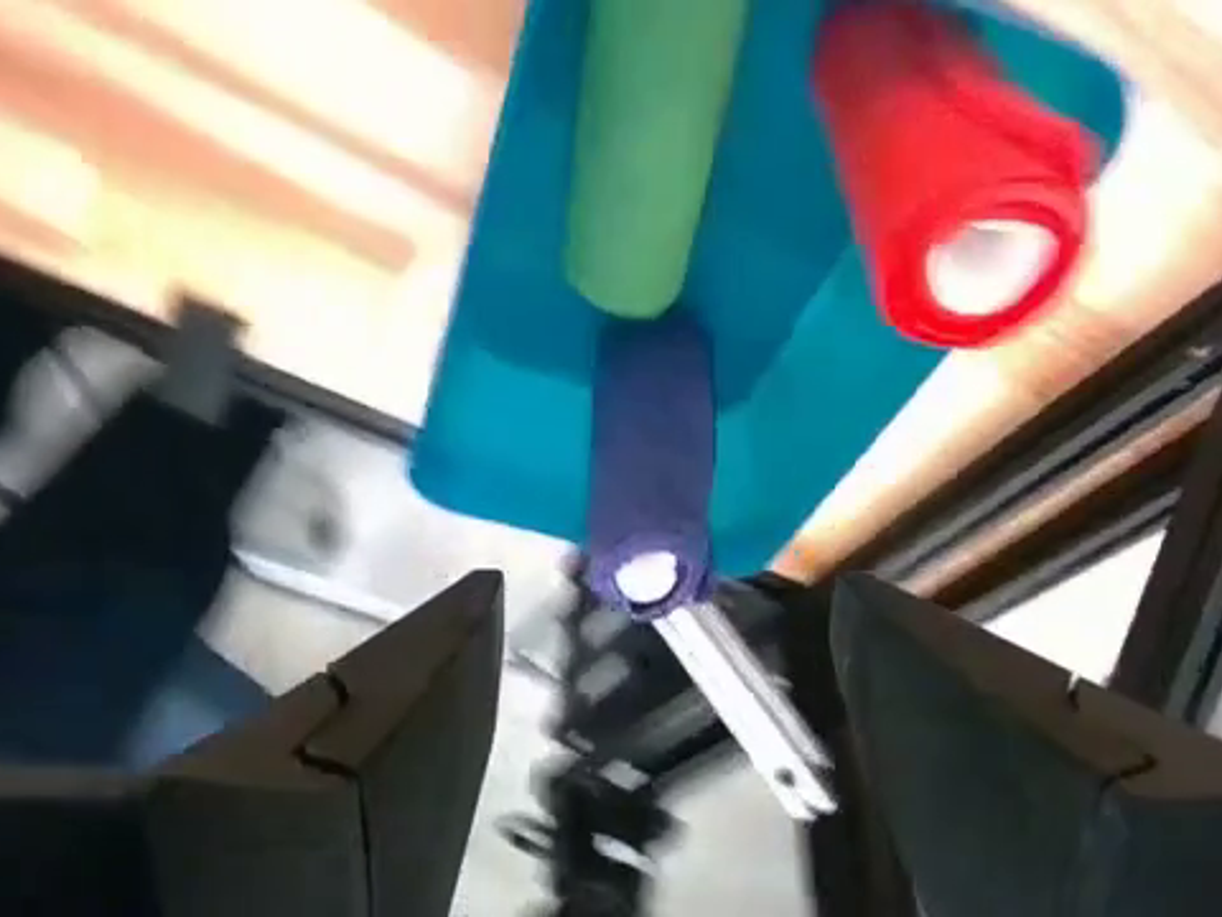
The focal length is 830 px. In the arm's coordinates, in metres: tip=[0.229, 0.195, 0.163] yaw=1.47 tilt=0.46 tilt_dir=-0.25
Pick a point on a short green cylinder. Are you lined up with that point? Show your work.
Short green cylinder: pixel (642, 154)
Spot straight below the gripper: (678, 131)
Gap right in the image ≈ -0.008 m
Gap up in the image ≈ -0.006 m
Image right, in the arm's axes = (cos(yaw), sin(yaw)) = (cos(1.47), sin(1.47)) = (0.101, 0.995)
Image up, in the arm's axes = (-sin(yaw), cos(yaw)) = (-0.995, 0.101)
Move = gap right × image right + gap up × image up = -0.008 × (0.101, 0.995) + (-0.006) × (-0.995, 0.101) = (0.005, -0.009) m
New position = tip + move = (0.229, 0.195) + (0.005, -0.009) = (0.234, 0.186) m
Length of the move = √(0.005² + (-0.009)²) = 0.010 m
Lined up (within 0.02 m)? 0.010 < 0.02, so yes
